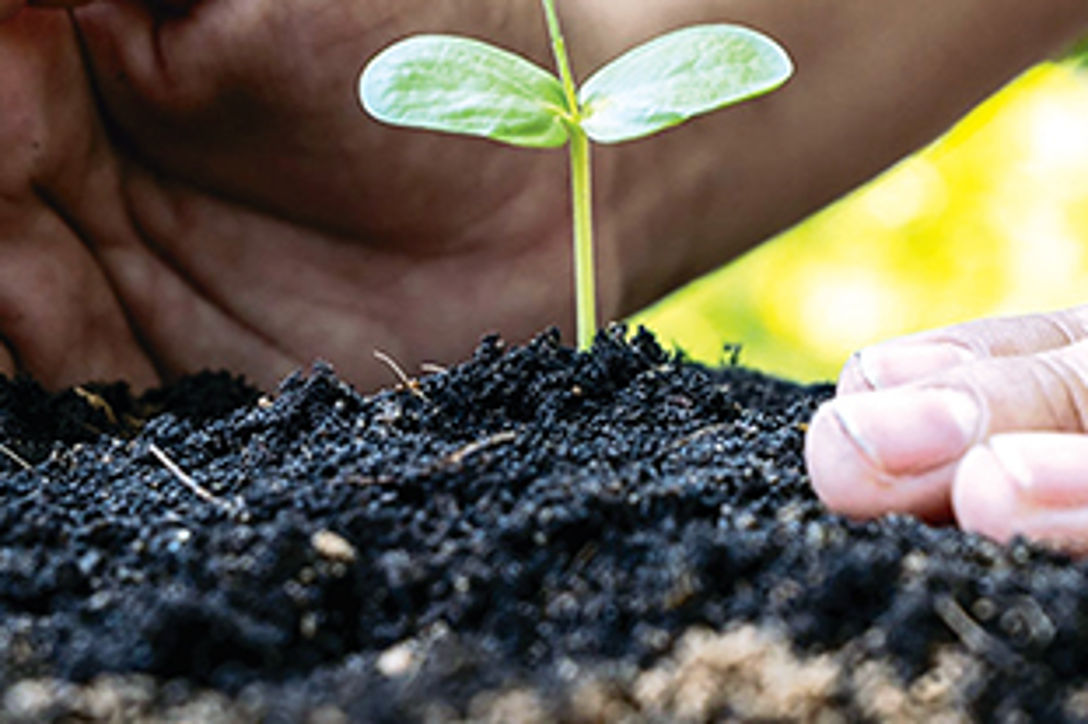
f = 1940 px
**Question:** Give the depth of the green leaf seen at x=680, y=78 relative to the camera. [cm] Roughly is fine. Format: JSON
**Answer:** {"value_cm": 23}

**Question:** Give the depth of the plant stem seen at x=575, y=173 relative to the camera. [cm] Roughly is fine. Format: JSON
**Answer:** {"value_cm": 25}

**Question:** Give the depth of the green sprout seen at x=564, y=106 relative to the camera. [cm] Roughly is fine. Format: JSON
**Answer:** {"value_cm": 24}

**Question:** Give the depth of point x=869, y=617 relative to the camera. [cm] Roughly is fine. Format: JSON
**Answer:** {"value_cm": 18}

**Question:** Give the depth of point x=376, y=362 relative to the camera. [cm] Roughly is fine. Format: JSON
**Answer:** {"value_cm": 34}

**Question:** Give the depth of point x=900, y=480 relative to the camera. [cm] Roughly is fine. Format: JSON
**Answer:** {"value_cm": 20}

